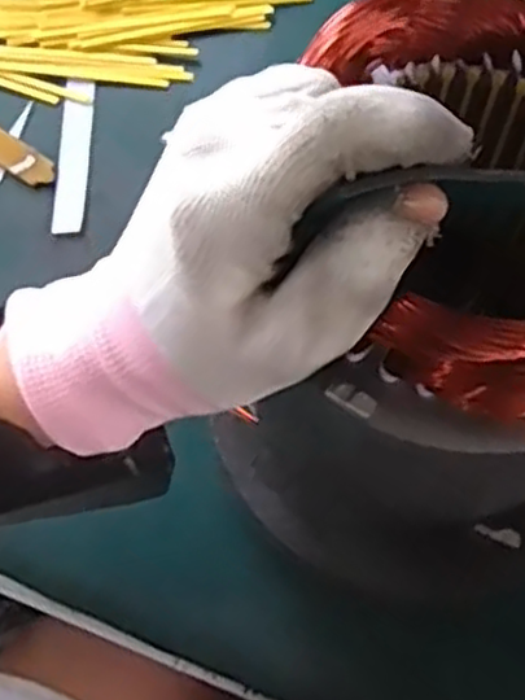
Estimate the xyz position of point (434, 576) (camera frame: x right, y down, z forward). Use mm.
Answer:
(71, 89, 363)

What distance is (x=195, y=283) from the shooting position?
206mm

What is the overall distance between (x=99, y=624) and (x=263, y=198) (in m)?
0.243

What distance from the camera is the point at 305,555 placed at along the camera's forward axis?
37.2 centimetres

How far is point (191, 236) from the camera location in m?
0.199

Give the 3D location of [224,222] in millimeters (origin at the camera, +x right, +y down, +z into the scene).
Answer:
(-8, -29, 194)

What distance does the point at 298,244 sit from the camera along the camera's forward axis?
0.679 feet

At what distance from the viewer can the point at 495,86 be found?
287mm

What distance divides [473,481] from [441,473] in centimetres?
1.3

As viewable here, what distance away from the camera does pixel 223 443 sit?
37.4 cm

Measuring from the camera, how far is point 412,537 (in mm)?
364

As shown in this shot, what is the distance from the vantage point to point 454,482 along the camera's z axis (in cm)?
36.0

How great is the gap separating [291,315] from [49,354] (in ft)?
0.261

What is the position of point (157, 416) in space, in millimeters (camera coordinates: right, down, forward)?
(-28, 17, 254)

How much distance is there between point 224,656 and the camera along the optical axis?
1.230 feet
